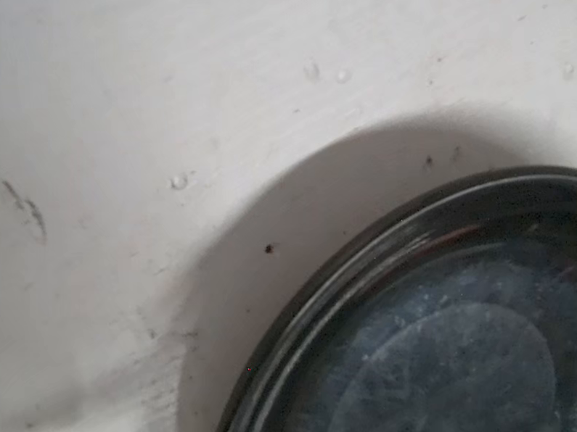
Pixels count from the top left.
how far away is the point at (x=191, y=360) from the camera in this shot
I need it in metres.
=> That's 0.112 m.
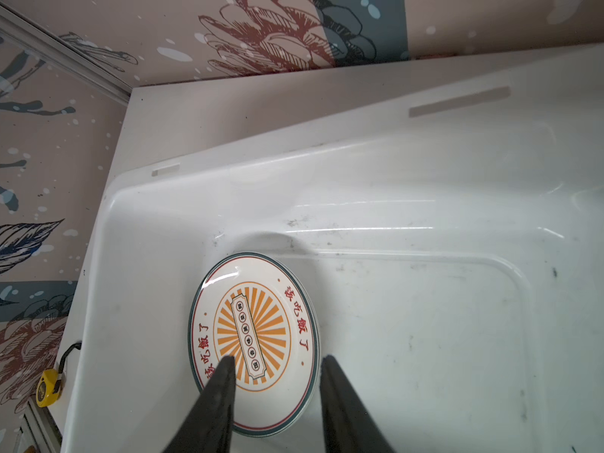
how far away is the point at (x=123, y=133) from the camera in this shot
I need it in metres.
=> That's 0.542 m.
